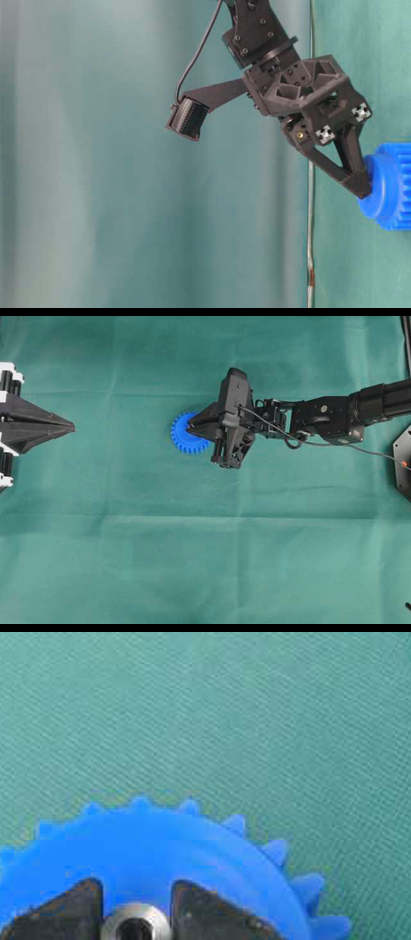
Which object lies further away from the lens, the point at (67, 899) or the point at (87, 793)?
point at (87, 793)
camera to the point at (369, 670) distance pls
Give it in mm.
254
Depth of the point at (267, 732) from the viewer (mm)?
244
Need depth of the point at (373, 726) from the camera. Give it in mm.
245
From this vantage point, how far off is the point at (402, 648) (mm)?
257
